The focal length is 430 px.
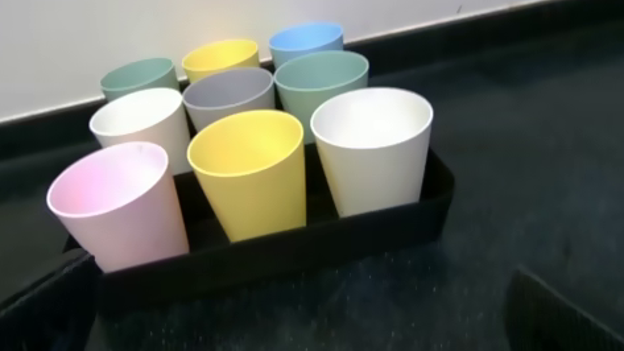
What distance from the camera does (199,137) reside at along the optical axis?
27.5 cm

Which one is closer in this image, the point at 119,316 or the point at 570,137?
the point at 119,316

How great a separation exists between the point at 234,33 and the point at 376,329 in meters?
0.341

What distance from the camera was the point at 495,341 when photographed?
23.9 cm

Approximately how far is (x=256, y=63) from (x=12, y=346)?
0.379 m

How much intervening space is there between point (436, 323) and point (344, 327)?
5.1 cm

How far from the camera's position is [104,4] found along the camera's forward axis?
419 millimetres

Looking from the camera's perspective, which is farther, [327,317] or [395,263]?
[395,263]

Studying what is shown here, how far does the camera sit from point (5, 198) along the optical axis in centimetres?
41.8

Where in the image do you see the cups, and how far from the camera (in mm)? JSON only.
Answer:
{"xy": [228, 93], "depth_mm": 371}

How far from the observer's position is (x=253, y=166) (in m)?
0.299

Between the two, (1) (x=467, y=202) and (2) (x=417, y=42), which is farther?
(2) (x=417, y=42)

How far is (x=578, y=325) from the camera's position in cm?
8.0

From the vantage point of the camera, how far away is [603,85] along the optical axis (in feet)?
1.421

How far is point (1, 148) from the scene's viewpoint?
469mm

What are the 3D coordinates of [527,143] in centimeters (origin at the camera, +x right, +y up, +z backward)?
(18.1, 2.8, -37.5)

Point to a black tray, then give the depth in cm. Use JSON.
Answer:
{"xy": [301, 254], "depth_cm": 28.0}

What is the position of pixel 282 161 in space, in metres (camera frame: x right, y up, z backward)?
(-0.017, 0.008, -0.249)

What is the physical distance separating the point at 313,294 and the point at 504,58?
1.263 feet
